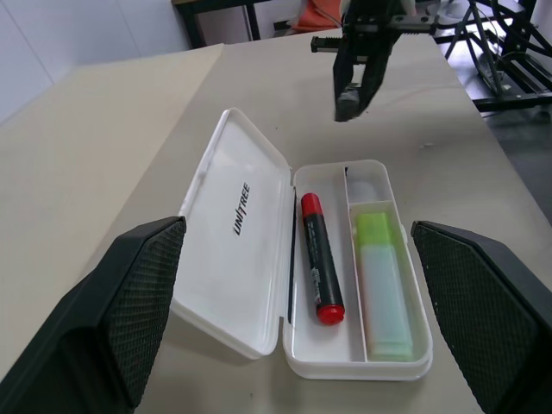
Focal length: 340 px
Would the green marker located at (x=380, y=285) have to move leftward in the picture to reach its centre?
Yes.
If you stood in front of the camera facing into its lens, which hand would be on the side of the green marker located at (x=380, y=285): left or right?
Left.
